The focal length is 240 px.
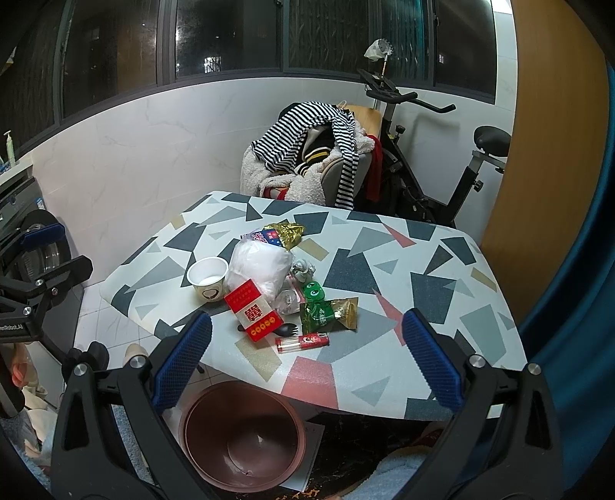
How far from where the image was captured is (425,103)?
41.80 inches

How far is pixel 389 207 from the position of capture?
1291 millimetres

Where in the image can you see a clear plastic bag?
[261,267]

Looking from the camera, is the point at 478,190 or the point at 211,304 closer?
the point at 211,304

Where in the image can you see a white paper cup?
(207, 277)

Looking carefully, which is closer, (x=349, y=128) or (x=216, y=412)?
(x=216, y=412)

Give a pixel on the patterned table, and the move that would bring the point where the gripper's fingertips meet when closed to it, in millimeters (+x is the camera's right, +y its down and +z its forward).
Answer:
(442, 292), offset (288, 63, 316)

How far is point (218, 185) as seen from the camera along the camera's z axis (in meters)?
1.278

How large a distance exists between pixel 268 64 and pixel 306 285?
1446mm

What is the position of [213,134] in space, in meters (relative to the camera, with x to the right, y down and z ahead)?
(-0.513, -0.606, 1.105)

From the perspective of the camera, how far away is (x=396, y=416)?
254 millimetres

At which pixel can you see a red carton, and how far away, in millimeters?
[254,310], 355 millimeters

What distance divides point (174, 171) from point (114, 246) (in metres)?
0.610

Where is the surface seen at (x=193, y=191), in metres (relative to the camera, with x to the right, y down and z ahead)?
(-0.656, -0.313, 1.215)

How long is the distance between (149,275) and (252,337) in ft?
1.103

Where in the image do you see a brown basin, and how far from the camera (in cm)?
(241,434), 49.4 cm

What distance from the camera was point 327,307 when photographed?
0.397 metres

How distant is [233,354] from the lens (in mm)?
342

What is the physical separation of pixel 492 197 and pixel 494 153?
1.199 ft

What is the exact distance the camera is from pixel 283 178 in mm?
1054

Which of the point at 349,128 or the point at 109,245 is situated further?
the point at 109,245

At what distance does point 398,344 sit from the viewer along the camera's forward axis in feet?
1.157

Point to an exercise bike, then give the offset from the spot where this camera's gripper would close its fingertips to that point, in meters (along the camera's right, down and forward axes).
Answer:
(462, 190), offset (0.705, -0.291, 0.760)
